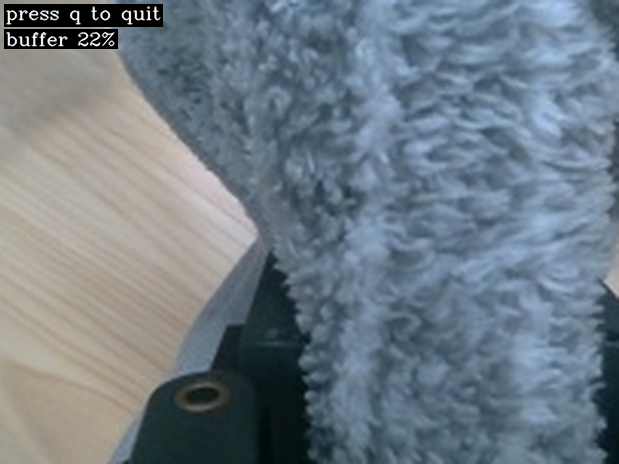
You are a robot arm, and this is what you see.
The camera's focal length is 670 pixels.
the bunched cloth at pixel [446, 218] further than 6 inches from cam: No.
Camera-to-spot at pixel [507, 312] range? About 2.5 inches.
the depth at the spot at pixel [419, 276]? About 2.6 inches.
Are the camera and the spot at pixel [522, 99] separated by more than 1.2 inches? Yes.
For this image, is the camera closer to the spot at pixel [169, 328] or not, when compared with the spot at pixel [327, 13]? No.
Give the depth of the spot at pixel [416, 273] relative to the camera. About 2.6 inches.
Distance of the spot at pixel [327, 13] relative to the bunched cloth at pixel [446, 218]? About 0.9 inches.
